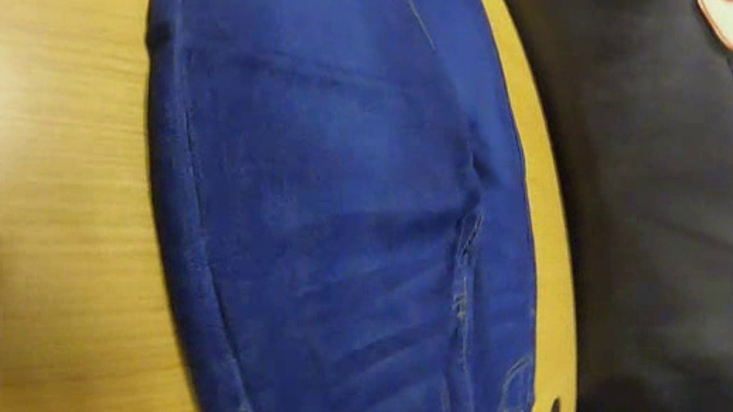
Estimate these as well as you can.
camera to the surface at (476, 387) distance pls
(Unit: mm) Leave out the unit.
266
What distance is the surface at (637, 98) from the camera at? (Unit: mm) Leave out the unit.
561
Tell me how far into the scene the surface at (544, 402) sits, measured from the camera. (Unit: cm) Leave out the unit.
44.4
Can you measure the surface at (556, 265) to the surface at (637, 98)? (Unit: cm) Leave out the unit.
30.6
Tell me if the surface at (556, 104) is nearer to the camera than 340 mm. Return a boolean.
false
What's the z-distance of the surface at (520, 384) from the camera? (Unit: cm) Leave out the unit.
34.5
